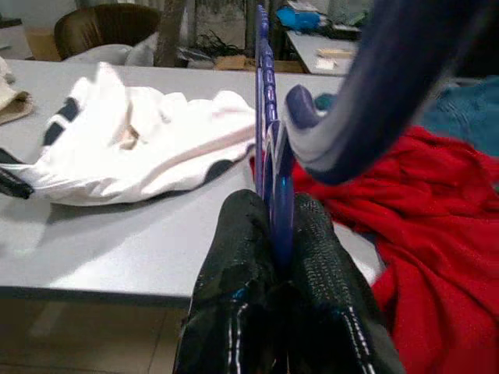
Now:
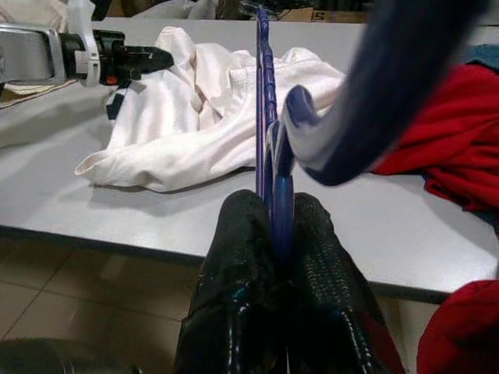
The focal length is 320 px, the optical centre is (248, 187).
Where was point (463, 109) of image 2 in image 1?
hidden
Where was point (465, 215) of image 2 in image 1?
[354, 236]
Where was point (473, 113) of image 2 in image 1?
hidden
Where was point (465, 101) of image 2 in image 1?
hidden
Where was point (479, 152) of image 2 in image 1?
[361, 184]
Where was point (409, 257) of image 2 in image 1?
hidden
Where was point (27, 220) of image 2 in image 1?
out of view
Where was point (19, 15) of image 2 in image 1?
out of view
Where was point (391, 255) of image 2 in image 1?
hidden
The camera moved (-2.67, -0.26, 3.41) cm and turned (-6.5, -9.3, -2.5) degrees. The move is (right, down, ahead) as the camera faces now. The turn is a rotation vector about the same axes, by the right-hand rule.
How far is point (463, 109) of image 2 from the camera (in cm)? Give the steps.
In image 1: hidden, so can't triangulate
Estimated depth ≈ 29.4 cm
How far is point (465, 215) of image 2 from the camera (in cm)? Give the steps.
In image 1: (354, 236)
Lens distortion: small
With the camera's turn undone = (354, 236) rotated by (6.5, 9.3, 2.5) degrees = (412, 207)
Shift in x = 412 - 465 = -53 px
Pixels from centre = 412 - 248 = 164 px
Depth = (focal length × move right - pixels from centre × move ahead) / shift = (320 × (-2.67) - 164 × 3.41) / (-53) = (-854.4 - 559.24) / (-53) = -1413.64 / (-53) = 26.7 cm
